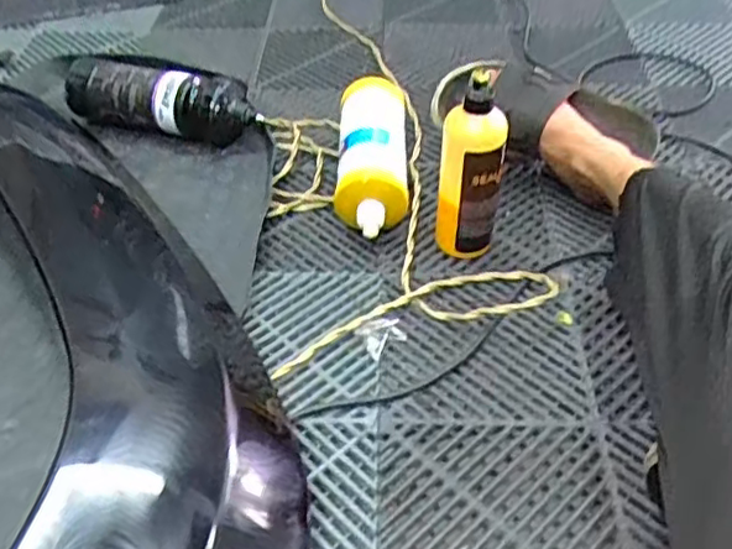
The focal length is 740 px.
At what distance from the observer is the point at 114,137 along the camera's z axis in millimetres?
981

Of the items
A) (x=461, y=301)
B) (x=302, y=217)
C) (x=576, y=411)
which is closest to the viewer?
(x=576, y=411)

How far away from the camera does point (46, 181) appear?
0.853m

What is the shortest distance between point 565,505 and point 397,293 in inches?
10.98

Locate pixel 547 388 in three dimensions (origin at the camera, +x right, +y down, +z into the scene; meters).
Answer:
(0.172, 0.109, 0.707)

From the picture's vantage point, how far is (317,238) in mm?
861

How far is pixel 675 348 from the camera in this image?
23.08 inches

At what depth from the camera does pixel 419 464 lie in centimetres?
65.4

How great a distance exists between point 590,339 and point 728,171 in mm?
342

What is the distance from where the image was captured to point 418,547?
60.1 centimetres

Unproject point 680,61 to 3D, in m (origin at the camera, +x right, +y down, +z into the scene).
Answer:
(0.475, -0.322, 1.124)

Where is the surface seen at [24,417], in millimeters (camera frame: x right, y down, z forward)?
(-316, 132, 689)

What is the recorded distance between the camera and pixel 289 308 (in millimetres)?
786

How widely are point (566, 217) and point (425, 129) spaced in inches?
10.79

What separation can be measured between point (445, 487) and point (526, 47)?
0.745 m

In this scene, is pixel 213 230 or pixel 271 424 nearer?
pixel 271 424

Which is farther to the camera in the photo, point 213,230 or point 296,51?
point 296,51

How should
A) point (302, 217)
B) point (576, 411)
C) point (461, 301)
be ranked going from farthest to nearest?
point (302, 217), point (461, 301), point (576, 411)

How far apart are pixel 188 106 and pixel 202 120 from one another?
2.5cm

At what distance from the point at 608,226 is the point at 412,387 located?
12.52 inches

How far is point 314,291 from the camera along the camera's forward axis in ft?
2.647

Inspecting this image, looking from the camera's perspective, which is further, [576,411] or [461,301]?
[461,301]

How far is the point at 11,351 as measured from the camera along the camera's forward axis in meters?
0.753
